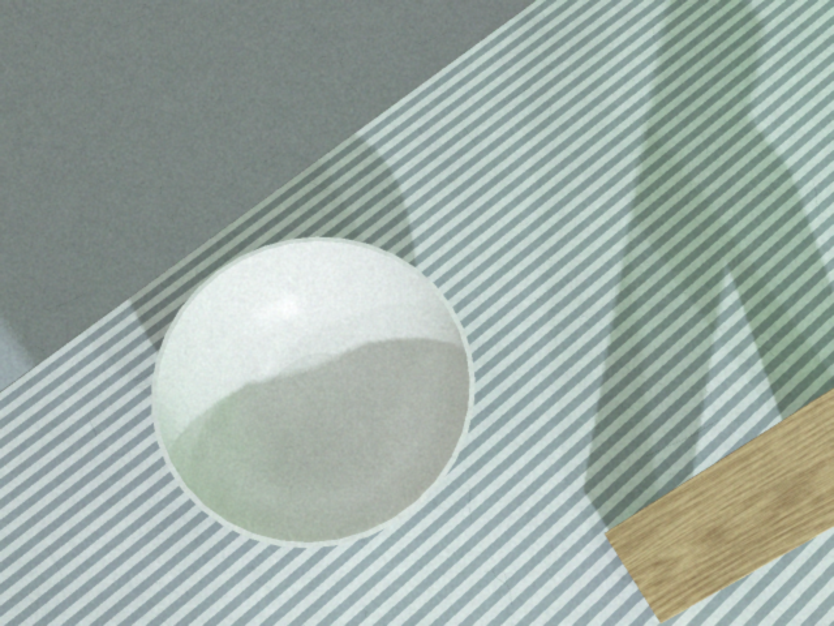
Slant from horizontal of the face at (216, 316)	62°
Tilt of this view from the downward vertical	21°
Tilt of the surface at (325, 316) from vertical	54°
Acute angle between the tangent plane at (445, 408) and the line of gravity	35°
